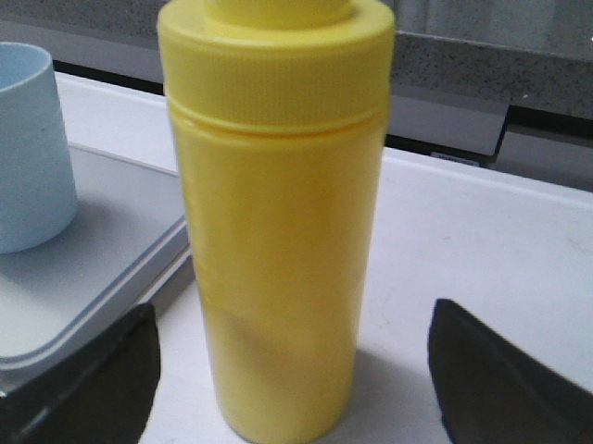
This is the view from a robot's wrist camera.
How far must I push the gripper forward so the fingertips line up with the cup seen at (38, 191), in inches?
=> The cup seen at (38, 191) is 4.1 in ahead.
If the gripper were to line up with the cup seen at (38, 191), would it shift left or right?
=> Left, that's it.
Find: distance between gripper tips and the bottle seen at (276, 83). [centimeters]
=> 6.3 cm, roughly.
